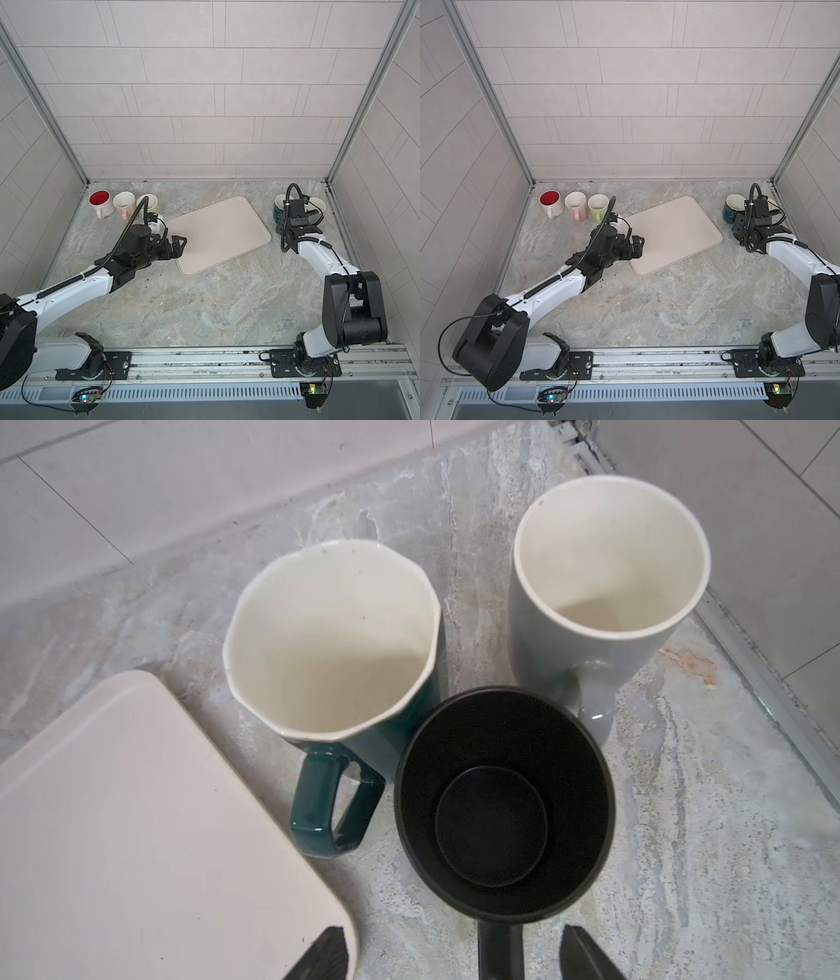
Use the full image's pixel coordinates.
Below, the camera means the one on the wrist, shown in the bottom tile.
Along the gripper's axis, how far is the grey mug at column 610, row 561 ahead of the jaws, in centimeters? 14.2 cm
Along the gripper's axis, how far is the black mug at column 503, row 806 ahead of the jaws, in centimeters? 10.7 cm
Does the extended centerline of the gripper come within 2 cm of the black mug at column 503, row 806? no
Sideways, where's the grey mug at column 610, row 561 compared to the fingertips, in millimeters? right 87 mm
